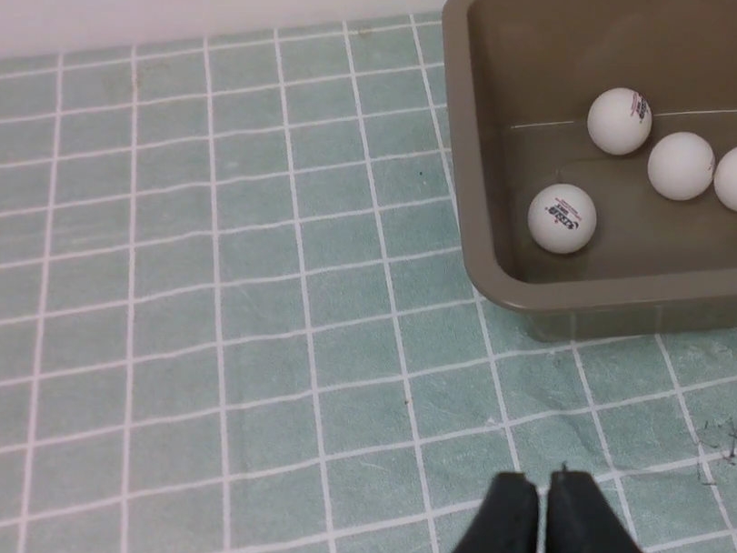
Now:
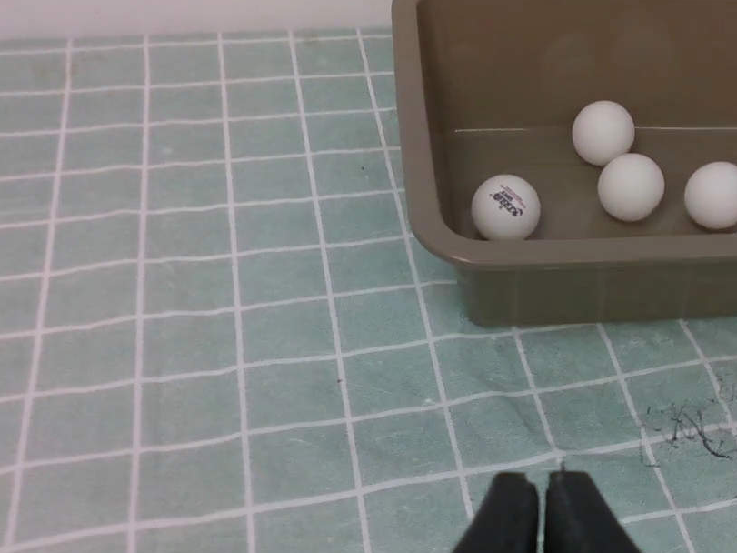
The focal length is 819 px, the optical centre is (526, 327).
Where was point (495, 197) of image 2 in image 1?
[551, 211]
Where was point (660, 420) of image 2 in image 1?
[717, 436]
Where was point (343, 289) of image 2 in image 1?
[407, 306]
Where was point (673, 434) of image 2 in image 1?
[731, 451]
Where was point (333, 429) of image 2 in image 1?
[403, 452]
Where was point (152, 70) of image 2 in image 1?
[213, 76]
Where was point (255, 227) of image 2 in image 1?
[321, 243]
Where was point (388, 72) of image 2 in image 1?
[443, 62]
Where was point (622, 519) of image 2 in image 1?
[679, 541]
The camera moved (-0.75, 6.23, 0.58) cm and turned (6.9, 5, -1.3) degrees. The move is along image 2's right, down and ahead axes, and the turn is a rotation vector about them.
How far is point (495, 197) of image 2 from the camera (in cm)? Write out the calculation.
In image 1: (551, 211)
Lens distortion: small
Without the rotation = (551, 211) rotated by (-6.9, -5, 1.3) degrees = (481, 310)
Parallax in y = 310 - 197 = 113 px
Pixels from centre = 310 - 327 = -17 px
Depth = (focal length * move down - pixels from centre * move ahead) / parallax = (819 * 6.23 - (-17) * 0.58) / 113 = (5102.37 - (-9.86)) / 113 = 5112.23 / 113 = 45.2 cm
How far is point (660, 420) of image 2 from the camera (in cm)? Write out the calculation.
In image 1: (717, 436)
Lens distortion: small
Without the rotation = (717, 436) rotated by (-6.9, -5, 1.3) degrees = (643, 539)
Parallax in y = 539 - 420 = 119 px
Pixels from centre = 539 - 327 = 212 px
Depth = (focal length * move down - pixels from centre * move ahead) / parallax = (819 * 6.23 - 212 * 0.58) / 119 = (5102.37 - 122.96) / 119 = 4979.41 / 119 = 41.8 cm
